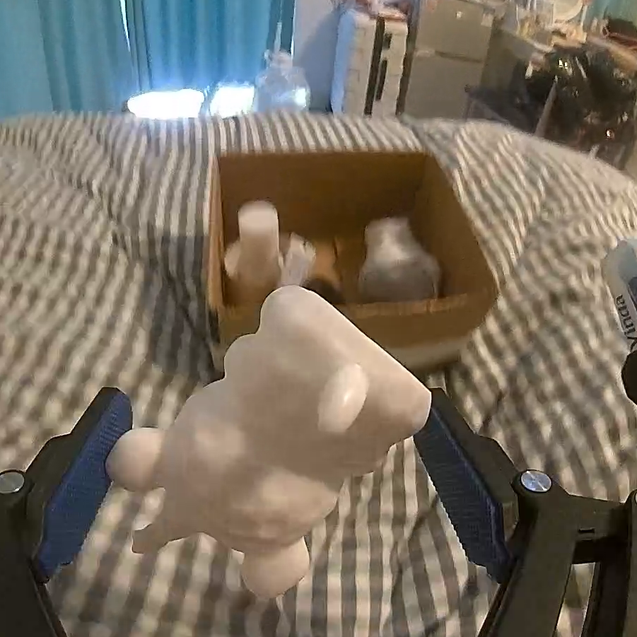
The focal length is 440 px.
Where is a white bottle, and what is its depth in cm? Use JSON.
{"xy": [399, 271], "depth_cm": 38.6}
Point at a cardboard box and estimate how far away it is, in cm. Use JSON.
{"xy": [324, 195], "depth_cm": 44.8}
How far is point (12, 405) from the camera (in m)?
0.243
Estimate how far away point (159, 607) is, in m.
0.170
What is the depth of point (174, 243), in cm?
45.2
